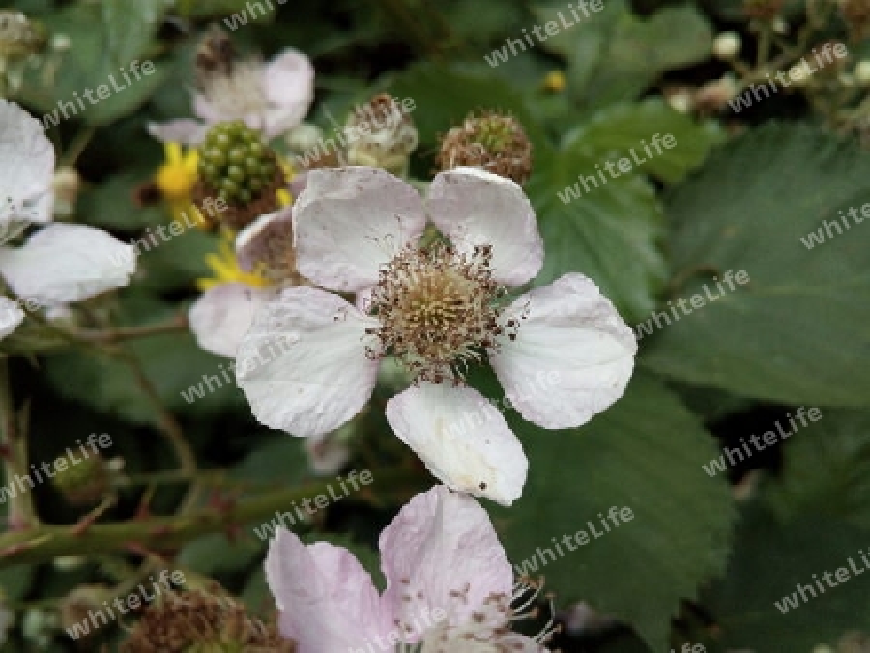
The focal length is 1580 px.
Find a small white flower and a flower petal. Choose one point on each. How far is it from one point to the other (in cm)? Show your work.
Small white flower: pixel (434, 323), depth ~ 14.0 cm
Flower petal: pixel (565, 354), depth ~ 13.7 cm
Difference in the image plane ~ 1.2 cm
Depth difference = 14.0 - 13.7 = 0.3 cm
Total distance = sqrt(difference in the image plane**2 + depth difference**2) = sqrt(1.2**2 + 0.3**2) = 1.2 cm
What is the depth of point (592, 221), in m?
0.16
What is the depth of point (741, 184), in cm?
17.1
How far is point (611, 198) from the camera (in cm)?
16.3
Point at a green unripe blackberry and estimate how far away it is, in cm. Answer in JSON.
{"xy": [238, 172], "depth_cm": 14.7}
